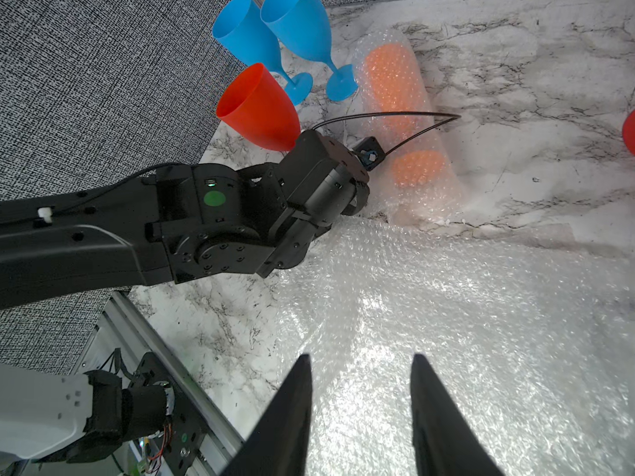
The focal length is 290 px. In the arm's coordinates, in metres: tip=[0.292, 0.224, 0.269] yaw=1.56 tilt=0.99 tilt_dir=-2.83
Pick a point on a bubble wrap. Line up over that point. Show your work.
Bubble wrap: pixel (504, 311)
Spot straight below the gripper: (469, 364)
Error right in the picture: about 0.041 m
Error up in the picture: about 0.047 m
Picture right, in the arm's axes = (cos(yaw), sin(yaw)) = (cos(1.56), sin(1.56)) = (0.011, 1.000)
Picture up, in the arm's axes = (-sin(yaw), cos(yaw)) = (-1.000, 0.011)
Move = error right * picture right + error up * picture up = 0.041 * (0.011, 1.000) + 0.047 * (-1.000, 0.011) = (-0.047, 0.042) m
New position = tip + move = (0.292, 0.224) + (-0.047, 0.042) = (0.245, 0.266) m
Length of the move = sqrt((-0.047)^2 + 0.042^2) = 0.063 m
Lined up before the move (within 0.02 m)? 0.063 >= 0.02, so no
